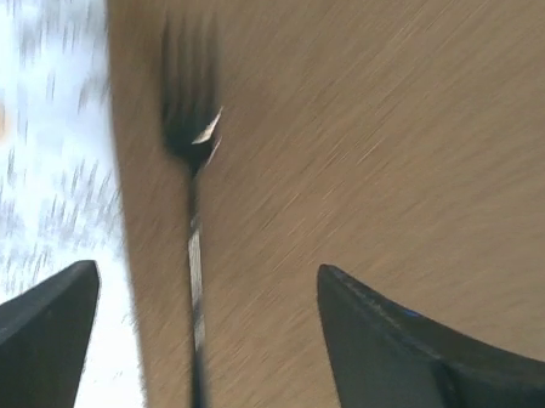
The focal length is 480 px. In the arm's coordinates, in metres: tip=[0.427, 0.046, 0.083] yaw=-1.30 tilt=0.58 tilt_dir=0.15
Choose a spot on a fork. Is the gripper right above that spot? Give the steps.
Fork: pixel (191, 140)
Spot straight below the gripper: (196, 212)
Error right in the image ≈ -0.003 m
Error up in the image ≈ 0.032 m
Image right, in the arm's axes = (cos(yaw), sin(yaw)) = (cos(-1.30), sin(-1.30)) = (0.267, -0.964)
Image up, in the arm's axes = (-sin(yaw), cos(yaw)) = (0.964, 0.267)
Move = error right · image right + error up · image up = -0.003 · (0.267, -0.964) + 0.032 · (0.964, 0.267) = (0.030, 0.011) m
New position = tip + move = (0.427, 0.046) + (0.030, 0.011) = (0.457, 0.057) m
Length of the move = √(0.030² + 0.011²) = 0.032 m
Lined up (within 0.02 m)? 0.032 ≥ 0.02, so no
